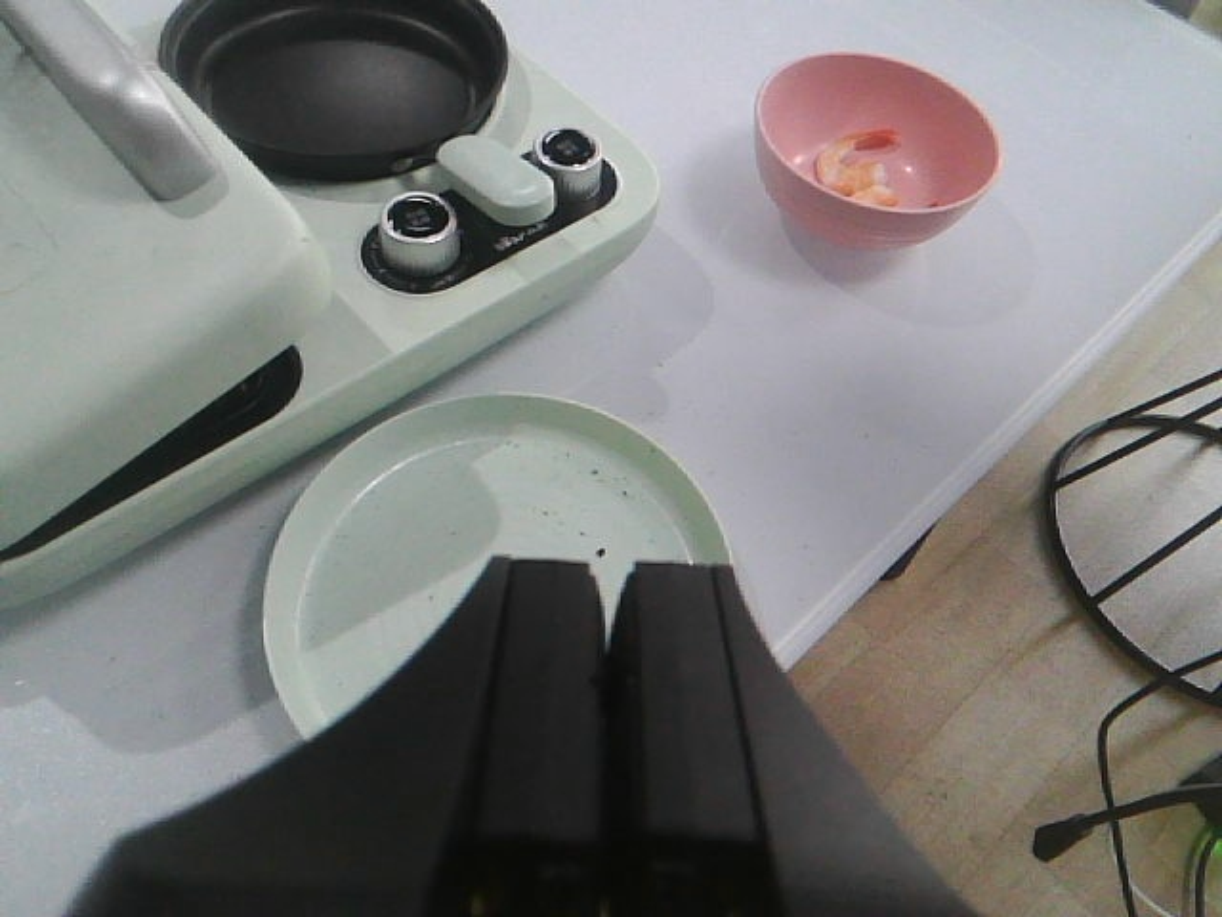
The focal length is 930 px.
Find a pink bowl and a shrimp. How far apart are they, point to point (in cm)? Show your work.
Pink bowl: pixel (825, 96), depth ≈ 55.6 cm
Shrimp: pixel (860, 180), depth ≈ 55.1 cm
Offset across the image ≈ 5.4 cm
Depth offset = 55.6 - 55.1 = 0.5 cm
Distance = sqrt(offset across the image^2 + depth offset^2) = sqrt(5.4^2 + 0.5^2) = 5.4 cm
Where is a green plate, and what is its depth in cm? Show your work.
Location: (461, 482)
Opposite edges: (264, 611), (662, 453)
Apparent size = sqrt((662 - 264)^2 + (611 - 453)^2) = 428 px
Physical size ≈ 17.6 cm
Depth = focal length * physical size / apparent size = 930 * 17.6 / 428 = 38.2 cm
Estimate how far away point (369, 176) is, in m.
0.440
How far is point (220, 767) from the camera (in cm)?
34.5
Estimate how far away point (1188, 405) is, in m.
1.566
